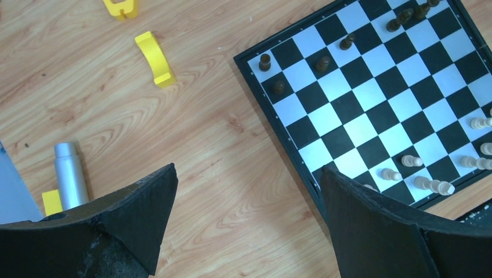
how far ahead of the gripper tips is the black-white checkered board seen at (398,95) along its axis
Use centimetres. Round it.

~19 cm

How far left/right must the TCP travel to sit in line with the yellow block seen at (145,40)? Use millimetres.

left: 148 mm

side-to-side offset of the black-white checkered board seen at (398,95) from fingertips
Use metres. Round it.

right: 0.21 m

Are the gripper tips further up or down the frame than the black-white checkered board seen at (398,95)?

down

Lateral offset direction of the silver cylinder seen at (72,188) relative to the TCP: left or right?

left

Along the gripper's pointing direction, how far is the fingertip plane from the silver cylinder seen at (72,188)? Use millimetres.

~86 mm

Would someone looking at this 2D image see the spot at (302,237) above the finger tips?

no

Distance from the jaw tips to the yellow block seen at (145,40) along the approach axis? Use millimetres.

~254 mm

